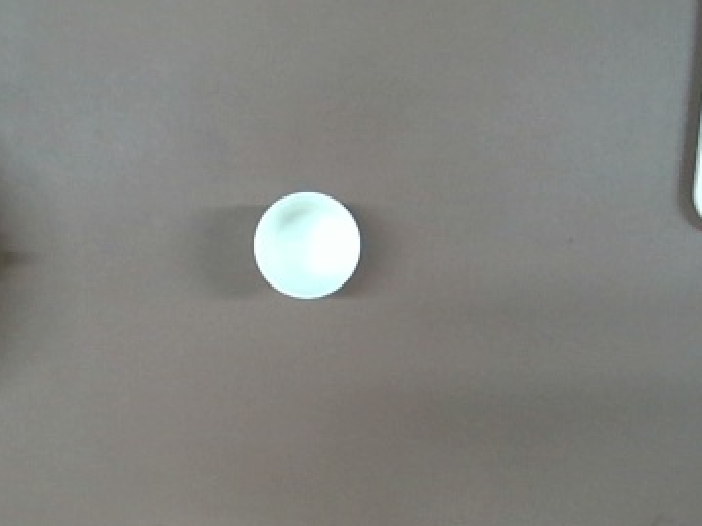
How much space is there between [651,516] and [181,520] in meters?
0.41

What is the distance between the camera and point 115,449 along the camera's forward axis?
0.66 meters

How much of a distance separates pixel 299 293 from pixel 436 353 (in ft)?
0.51

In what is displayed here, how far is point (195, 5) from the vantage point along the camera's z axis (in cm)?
63.5

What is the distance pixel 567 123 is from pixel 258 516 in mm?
419

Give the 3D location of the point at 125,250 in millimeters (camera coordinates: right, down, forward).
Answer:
(-188, -10, 646)

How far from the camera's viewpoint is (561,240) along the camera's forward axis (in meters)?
0.68

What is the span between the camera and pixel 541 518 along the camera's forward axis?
69.9 centimetres

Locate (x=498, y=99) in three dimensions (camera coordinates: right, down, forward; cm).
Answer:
(11.8, -13.3, 66.6)

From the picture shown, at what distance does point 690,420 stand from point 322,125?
400 millimetres

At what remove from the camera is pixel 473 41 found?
2.166ft

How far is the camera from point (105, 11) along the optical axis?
628 mm

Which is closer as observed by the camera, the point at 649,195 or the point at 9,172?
the point at 9,172

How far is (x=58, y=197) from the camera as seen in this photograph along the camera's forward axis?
0.64m

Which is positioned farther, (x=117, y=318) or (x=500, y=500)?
(x=500, y=500)

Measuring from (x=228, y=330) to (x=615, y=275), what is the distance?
326 millimetres

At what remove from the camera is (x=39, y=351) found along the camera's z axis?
0.65m

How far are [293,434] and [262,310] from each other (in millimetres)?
110

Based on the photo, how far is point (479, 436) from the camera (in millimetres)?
688

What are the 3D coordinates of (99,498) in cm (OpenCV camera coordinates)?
(-21.8, 20.4, 66.1)
